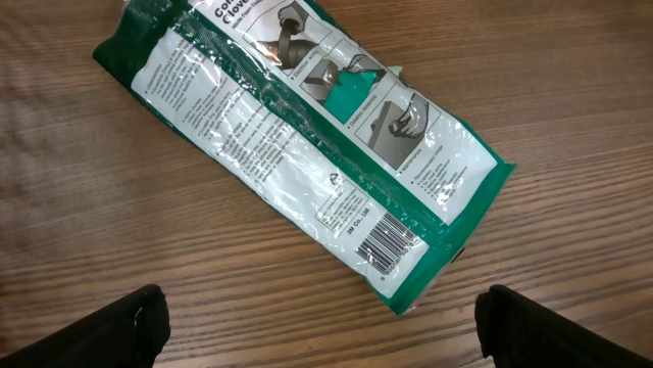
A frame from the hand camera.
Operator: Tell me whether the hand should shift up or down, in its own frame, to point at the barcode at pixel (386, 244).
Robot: down
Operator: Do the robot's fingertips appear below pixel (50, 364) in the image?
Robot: no
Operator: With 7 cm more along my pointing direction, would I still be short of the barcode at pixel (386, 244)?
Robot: yes
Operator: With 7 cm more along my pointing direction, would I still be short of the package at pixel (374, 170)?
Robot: yes
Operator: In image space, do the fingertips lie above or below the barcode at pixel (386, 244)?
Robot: below
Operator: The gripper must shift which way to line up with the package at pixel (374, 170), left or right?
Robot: right
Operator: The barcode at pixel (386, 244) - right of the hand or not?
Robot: yes
